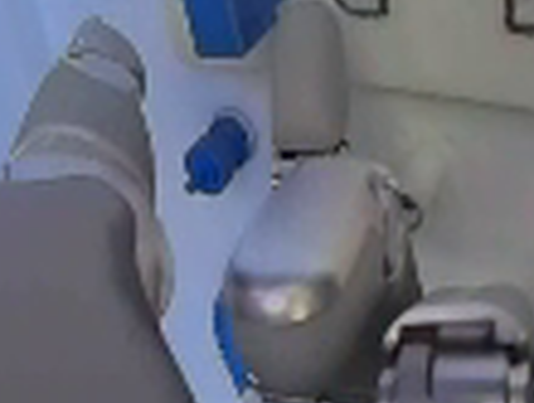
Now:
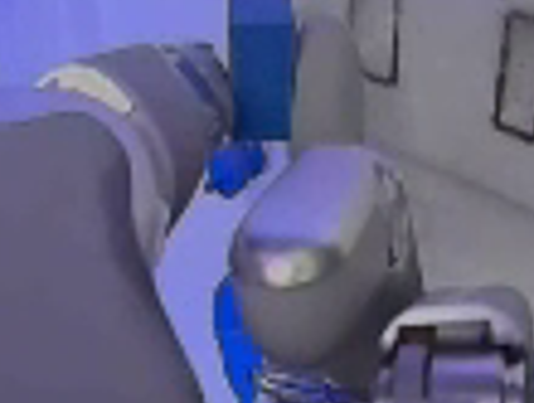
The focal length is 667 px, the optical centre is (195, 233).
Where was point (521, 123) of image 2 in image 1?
out of view
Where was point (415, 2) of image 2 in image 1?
out of view
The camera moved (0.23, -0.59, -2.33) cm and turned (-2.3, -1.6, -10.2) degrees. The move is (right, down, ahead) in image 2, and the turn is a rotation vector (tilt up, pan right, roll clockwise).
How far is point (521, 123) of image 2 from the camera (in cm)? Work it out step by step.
Match in image 1: out of view, so can't triangulate
Depth ≈ 13.6 cm
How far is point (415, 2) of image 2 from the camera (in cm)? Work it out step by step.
Match in image 1: out of view, so can't triangulate
Depth ≈ 14.3 cm
